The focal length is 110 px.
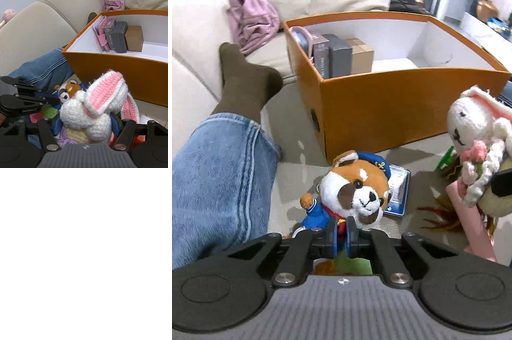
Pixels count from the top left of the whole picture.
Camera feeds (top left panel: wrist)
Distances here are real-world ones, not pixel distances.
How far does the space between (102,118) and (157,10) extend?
311 mm

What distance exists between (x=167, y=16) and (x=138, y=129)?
0.311 m

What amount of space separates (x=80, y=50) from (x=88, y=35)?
0.056m

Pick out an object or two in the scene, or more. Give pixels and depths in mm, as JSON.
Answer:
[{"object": "brown carton", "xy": [134, 38], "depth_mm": 284}, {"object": "crocheted white rabbit", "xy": [93, 115], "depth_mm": 100}, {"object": "pink case", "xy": [101, 33], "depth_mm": 316}]

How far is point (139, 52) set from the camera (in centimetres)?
30.7

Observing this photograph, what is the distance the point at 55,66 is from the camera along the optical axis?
36.0cm

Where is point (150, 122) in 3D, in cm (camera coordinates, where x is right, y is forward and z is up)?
(5.3, 7.9, -3.0)

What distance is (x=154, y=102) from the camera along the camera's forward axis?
211mm

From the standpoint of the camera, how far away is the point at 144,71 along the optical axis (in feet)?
0.532

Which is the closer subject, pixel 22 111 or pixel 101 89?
pixel 101 89

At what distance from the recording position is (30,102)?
194 mm

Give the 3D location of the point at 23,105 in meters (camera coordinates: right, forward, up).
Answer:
(-0.102, 0.178, -0.036)

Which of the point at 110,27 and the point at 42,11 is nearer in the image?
the point at 110,27

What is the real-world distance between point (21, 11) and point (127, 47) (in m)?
0.498

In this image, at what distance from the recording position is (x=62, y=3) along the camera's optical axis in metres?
0.459

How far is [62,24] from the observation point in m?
0.491

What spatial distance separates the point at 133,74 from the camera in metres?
0.185

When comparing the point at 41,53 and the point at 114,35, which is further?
the point at 41,53
